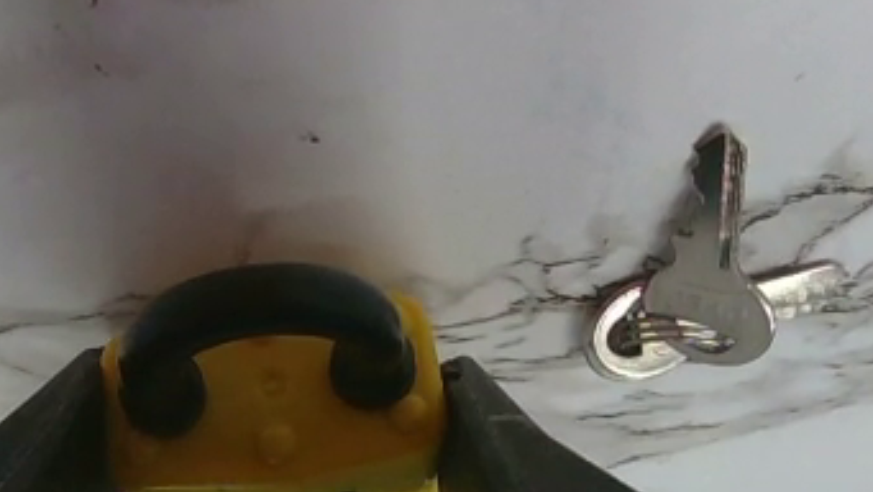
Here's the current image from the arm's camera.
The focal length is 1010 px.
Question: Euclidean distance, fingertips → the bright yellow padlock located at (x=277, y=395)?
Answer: 21 mm

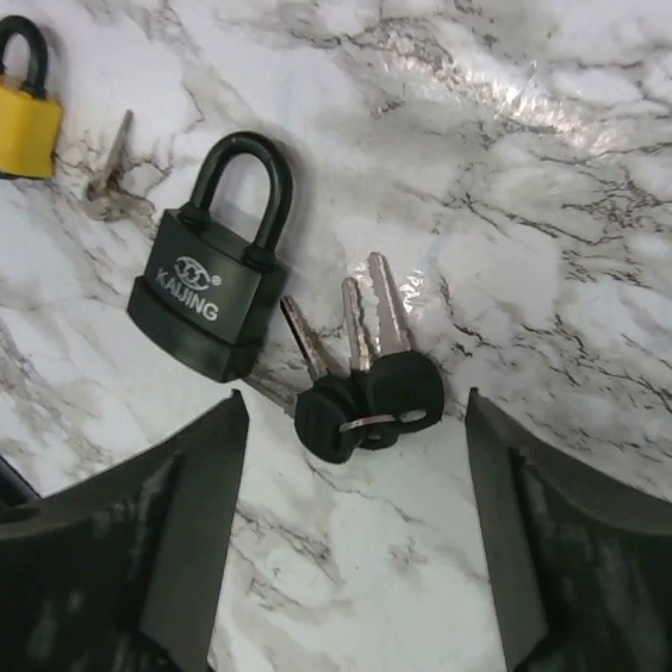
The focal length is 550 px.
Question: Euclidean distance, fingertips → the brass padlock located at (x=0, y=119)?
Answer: 213 mm

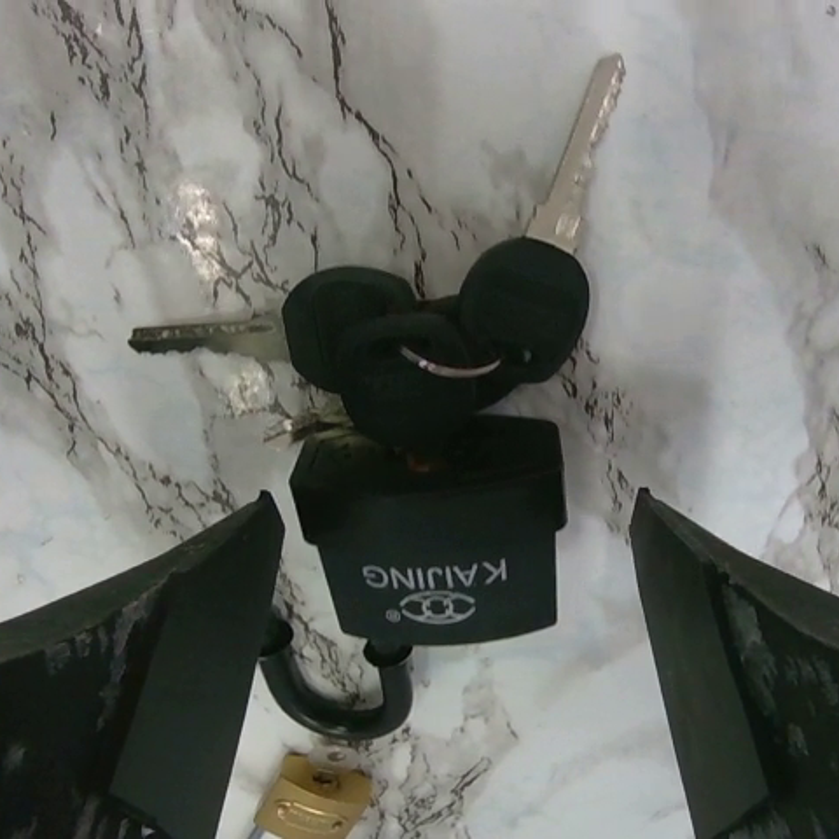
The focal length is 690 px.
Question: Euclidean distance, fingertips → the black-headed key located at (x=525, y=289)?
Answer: 50 mm

